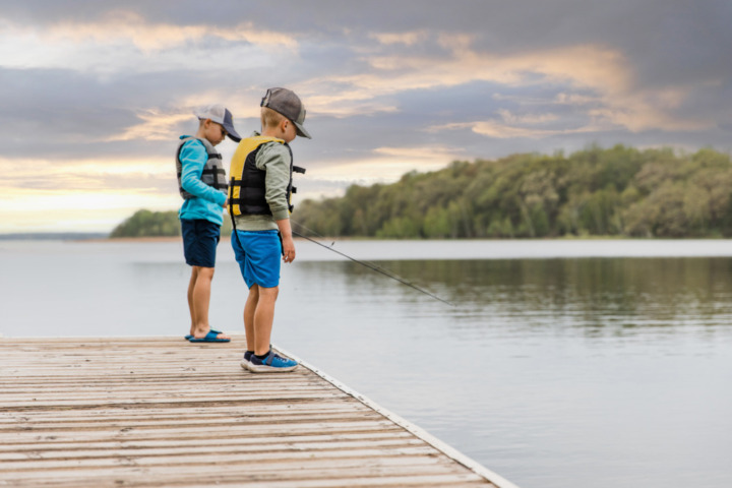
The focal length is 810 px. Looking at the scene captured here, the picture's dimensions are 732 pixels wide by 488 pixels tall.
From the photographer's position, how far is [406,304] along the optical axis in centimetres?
1900

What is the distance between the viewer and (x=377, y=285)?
2656 centimetres

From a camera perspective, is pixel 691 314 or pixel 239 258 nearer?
pixel 239 258

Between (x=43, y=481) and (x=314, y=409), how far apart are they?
155 centimetres

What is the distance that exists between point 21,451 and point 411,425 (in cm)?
170

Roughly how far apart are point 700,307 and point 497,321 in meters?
4.94

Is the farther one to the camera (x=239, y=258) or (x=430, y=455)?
(x=239, y=258)

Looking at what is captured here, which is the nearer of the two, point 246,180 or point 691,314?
point 246,180

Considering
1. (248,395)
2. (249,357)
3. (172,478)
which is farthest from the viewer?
(249,357)

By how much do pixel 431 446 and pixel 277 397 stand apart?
4.12ft

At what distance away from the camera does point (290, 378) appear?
5.10 meters

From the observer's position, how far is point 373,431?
3736mm

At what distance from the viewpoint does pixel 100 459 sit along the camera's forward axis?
3.23 m

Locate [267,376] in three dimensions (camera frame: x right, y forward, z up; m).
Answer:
(-0.62, 5.15, -0.84)

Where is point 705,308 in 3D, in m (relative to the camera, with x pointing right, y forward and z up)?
(6.95, 16.62, -1.32)

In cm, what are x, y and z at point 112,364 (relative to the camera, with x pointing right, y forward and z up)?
(-176, 563, -84)

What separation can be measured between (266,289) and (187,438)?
1526 mm

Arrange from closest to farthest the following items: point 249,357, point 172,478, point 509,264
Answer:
point 172,478
point 249,357
point 509,264

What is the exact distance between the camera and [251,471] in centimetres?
310

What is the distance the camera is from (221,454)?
130 inches

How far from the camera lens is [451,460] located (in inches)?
130

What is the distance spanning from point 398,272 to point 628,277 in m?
8.40

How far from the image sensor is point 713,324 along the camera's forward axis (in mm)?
14102
